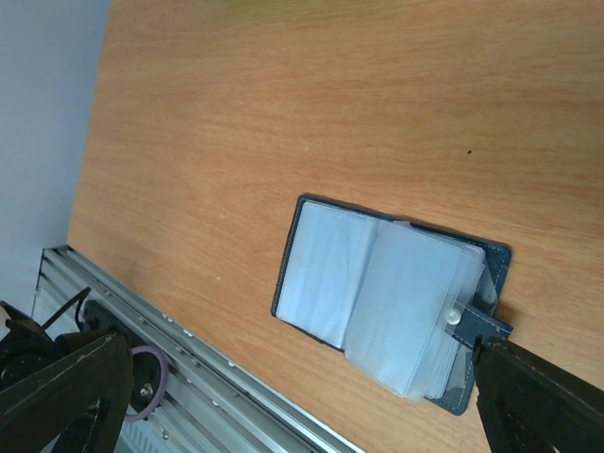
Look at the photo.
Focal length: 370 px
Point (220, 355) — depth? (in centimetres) Roughly 35.8 centimetres
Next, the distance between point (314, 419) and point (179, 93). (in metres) Roughly 0.367 metres
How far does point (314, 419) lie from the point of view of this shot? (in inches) Roughly 11.2 inches
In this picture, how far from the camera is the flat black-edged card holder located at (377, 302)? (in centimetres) Roughly 23.9 centimetres
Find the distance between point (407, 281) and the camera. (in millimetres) Roughly 227 millimetres
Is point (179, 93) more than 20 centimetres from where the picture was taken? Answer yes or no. Yes
